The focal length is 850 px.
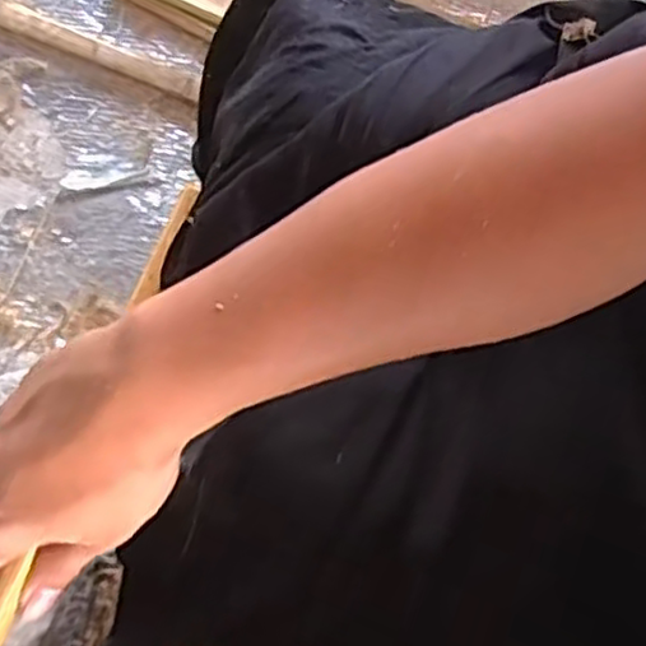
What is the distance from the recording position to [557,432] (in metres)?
0.374

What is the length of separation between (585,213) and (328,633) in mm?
269

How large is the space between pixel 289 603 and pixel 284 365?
0.184 m

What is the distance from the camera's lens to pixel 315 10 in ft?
1.234

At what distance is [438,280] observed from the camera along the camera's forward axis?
31.0cm

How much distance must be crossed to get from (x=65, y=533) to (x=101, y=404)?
0.066 meters

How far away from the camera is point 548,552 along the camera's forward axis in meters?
0.402

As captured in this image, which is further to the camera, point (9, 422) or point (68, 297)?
point (68, 297)

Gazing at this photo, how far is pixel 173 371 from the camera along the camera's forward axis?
334 mm

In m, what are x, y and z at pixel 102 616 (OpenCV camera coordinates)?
(-0.127, 0.168, 0.537)

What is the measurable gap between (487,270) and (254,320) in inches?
3.50

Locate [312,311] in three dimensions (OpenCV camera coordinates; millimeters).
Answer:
(-3, -5, 318)

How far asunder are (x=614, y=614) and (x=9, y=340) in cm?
39.3

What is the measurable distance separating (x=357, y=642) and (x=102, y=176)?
32.9 centimetres

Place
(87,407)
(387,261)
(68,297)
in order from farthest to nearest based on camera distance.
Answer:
(68,297), (87,407), (387,261)

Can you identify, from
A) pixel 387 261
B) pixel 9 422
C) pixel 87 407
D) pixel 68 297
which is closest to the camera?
pixel 387 261

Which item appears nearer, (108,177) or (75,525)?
(75,525)

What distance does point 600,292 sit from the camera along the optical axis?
1.030 feet

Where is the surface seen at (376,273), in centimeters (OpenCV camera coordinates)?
(2.0, -1.9, 30.9)

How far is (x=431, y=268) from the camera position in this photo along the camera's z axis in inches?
12.07

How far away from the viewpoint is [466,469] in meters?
0.389

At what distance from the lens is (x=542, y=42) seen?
365 millimetres
